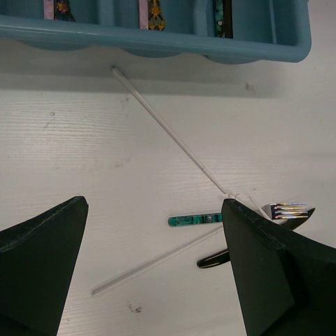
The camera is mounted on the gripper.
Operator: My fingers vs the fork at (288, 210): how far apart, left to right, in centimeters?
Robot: 19.6 cm right
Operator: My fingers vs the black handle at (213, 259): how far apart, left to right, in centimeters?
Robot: 7.2 cm right
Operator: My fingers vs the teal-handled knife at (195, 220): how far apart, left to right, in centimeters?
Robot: 4.7 cm right
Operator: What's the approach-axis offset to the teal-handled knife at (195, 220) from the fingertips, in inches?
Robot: 4.1 in
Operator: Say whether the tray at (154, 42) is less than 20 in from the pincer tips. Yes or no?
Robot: yes
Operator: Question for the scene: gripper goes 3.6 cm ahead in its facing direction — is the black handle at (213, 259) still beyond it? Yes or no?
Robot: yes
